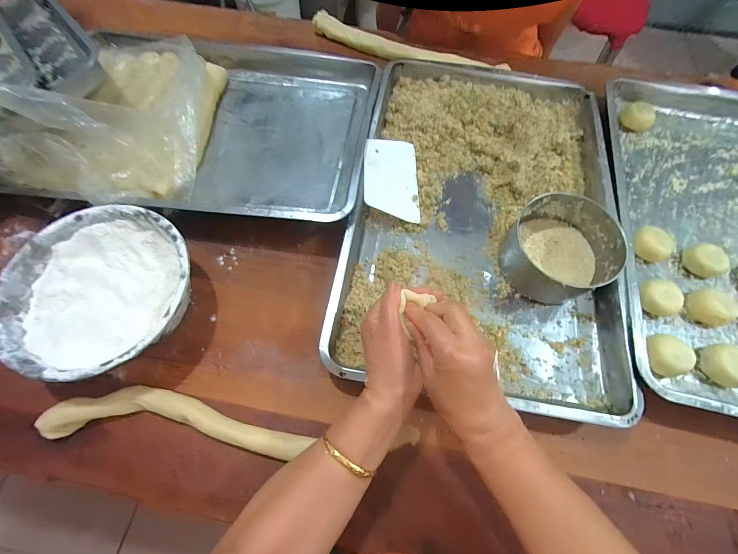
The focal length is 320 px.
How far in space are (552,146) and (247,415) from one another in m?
0.632

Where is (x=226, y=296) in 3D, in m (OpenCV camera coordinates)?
(-0.213, 0.029, 0.482)

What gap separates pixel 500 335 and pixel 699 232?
394 mm

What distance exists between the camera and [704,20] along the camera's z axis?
71.48 inches

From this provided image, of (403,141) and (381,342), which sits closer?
(381,342)

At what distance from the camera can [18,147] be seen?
457 millimetres

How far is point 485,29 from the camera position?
0.689 meters

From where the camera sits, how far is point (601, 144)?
1.771 ft

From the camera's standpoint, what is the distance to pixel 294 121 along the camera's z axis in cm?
61.8

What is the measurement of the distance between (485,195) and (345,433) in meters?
0.432

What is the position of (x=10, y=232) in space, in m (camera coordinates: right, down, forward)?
(-0.597, -0.073, 0.536)

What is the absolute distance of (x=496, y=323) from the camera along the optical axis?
455mm

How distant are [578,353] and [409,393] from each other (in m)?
0.278

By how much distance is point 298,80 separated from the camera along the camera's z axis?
652 millimetres

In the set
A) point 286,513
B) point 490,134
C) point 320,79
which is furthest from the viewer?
point 320,79

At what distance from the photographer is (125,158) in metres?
0.491

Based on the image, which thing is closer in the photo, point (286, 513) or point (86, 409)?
point (286, 513)

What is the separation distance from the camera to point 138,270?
460mm

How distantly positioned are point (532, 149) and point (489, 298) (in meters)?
0.273

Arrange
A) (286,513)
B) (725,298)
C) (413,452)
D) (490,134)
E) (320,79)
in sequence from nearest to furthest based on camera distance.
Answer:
(286,513), (413,452), (725,298), (490,134), (320,79)

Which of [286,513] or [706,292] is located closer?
[286,513]

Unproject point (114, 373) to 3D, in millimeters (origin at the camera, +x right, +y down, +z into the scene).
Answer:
(-341, 129, 433)

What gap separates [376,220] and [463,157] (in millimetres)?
200
